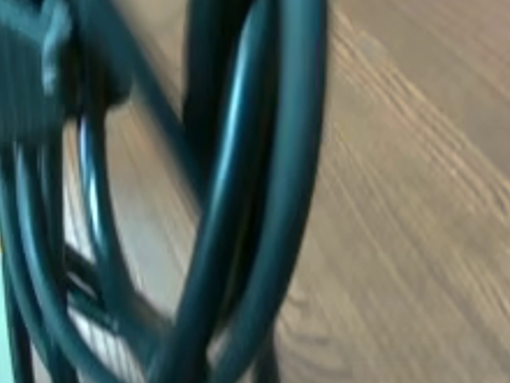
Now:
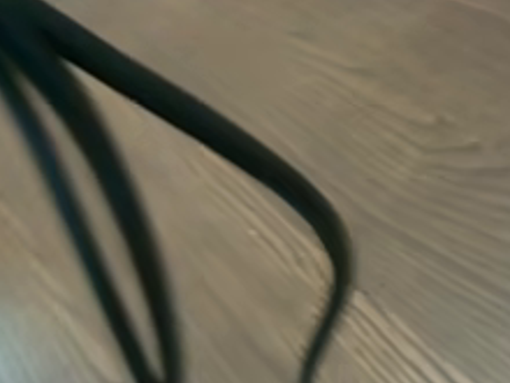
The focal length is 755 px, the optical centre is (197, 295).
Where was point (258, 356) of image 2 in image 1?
[445, 289]
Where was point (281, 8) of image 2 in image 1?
out of view
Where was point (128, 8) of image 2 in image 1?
out of view
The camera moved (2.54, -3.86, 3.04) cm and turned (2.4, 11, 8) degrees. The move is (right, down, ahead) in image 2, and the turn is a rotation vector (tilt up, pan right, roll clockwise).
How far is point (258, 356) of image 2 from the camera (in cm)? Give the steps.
Same point in image 1: (445, 289)
Lens distortion: small
Without the rotation = (445, 289) rotated by (-2.4, -11, -8) degrees = (292, 297)
Disparity in y = 297 - 356 = -59 px
Pixels from centre = 297 - 295 = 2 px
Depth = (focal length · move down - pixels from centre · move ahead) / disparity = (755 · (-3.86) - 2 · 3.04) / (-59) = (-2914.3 - 6.08) / (-59) = -2920.38 / (-59) = 49.5 cm
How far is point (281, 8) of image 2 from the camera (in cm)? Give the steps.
Same point in image 1: out of view, so can't triangulate
Estimated depth ≈ 64.6 cm
